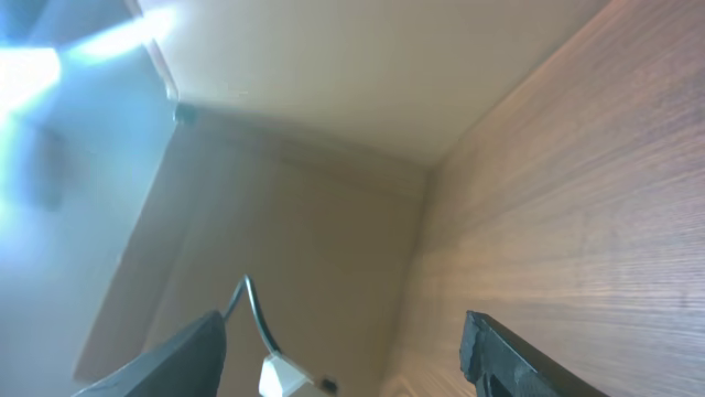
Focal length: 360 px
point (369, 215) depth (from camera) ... 99 cm
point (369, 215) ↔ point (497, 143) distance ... 43 cm
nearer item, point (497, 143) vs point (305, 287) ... Point (497, 143)
